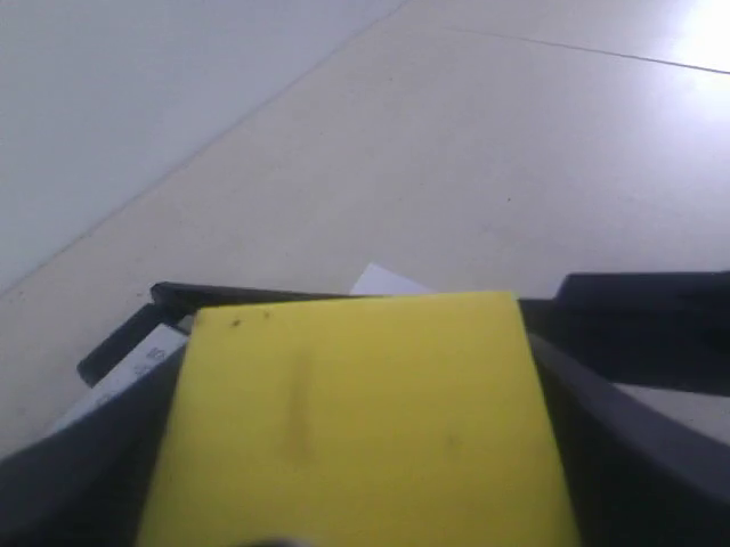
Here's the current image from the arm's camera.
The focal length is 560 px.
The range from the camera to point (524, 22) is 52.2 centimeters.
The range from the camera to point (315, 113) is 43.8 centimeters.
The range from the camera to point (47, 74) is 30.2 centimeters.
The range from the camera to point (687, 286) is 13.8 centimeters.
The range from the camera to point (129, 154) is 36.3 centimeters.
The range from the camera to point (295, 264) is 32.0 centimeters.
